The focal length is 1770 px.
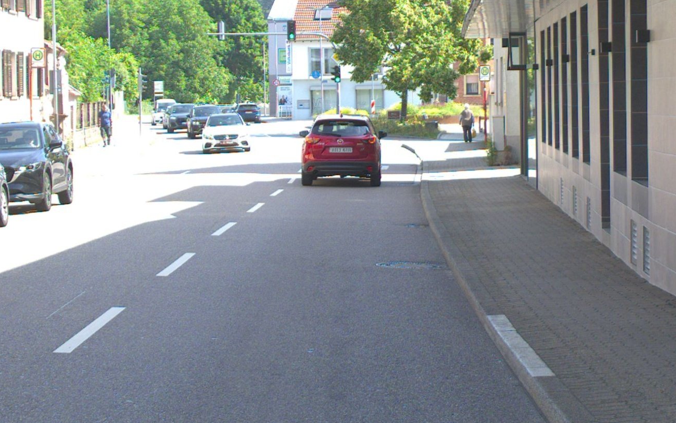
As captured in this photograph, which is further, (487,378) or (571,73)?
(571,73)

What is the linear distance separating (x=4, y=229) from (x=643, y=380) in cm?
1750

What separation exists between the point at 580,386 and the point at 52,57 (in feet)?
157

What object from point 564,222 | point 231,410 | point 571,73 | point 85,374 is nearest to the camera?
point 231,410

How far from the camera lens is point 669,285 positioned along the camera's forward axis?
48.6 ft

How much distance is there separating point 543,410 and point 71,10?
214 ft

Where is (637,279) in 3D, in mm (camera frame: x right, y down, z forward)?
(2705, 609, 16029)

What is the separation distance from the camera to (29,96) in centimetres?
5369

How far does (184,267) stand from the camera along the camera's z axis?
1885 centimetres

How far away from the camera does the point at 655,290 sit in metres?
14.8

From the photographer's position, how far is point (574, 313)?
1365 centimetres

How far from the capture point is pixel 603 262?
59.3ft

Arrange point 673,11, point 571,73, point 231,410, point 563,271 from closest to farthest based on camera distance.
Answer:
point 231,410
point 673,11
point 563,271
point 571,73

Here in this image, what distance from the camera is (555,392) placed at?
32.5ft

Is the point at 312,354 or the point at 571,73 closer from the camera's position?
the point at 312,354

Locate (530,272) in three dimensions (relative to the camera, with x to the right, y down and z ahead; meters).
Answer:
(1.88, 0.59, 17.34)

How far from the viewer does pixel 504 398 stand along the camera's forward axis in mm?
10411

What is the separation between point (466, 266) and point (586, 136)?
706 centimetres

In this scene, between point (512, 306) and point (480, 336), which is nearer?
point (480, 336)

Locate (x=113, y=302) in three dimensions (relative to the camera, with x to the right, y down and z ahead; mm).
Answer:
(-1923, 777, 15241)

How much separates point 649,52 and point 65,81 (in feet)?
157

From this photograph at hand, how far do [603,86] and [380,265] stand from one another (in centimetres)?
387

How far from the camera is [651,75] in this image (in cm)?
1653
